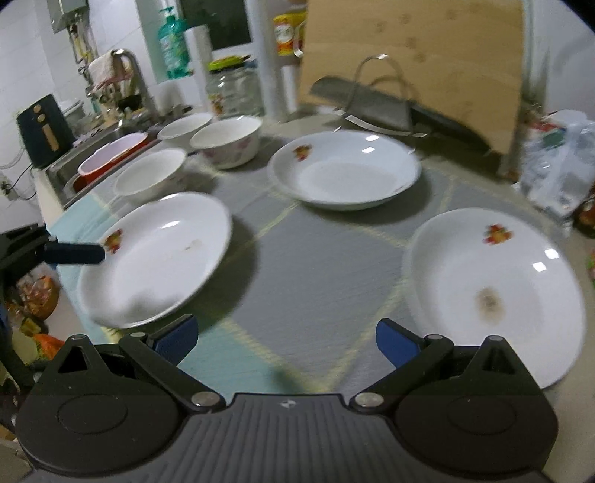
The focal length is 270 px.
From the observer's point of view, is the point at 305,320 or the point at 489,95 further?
the point at 489,95

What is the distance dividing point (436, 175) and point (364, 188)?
4.45 inches

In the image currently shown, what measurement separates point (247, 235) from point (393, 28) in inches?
14.28

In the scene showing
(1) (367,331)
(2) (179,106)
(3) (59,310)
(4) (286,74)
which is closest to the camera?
(1) (367,331)

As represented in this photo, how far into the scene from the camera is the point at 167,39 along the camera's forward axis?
0.638m

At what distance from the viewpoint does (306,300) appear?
22.2 centimetres

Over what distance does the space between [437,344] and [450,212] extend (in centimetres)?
18.7

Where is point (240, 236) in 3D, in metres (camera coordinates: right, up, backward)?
(-0.049, 0.017, -0.287)

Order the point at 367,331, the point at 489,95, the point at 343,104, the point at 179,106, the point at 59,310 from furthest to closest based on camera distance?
1. the point at 59,310
2. the point at 179,106
3. the point at 343,104
4. the point at 489,95
5. the point at 367,331

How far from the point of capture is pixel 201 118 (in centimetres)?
47.5

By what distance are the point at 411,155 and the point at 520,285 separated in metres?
0.198

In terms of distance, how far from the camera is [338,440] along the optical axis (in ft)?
0.139

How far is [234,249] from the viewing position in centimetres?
27.3

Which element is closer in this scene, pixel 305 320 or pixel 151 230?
pixel 305 320

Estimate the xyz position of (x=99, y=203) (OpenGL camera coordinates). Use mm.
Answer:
(-333, 88, -402)

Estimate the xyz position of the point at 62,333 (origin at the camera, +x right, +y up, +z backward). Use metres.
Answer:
(-1.325, -0.474, -1.170)

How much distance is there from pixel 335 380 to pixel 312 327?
0.150ft

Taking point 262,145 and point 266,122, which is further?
point 266,122

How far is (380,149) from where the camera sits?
1.115 feet

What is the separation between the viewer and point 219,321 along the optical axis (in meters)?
0.219

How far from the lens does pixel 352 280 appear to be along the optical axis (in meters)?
0.229

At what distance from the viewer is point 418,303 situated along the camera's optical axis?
0.540 feet

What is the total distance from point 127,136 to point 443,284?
83.1 centimetres
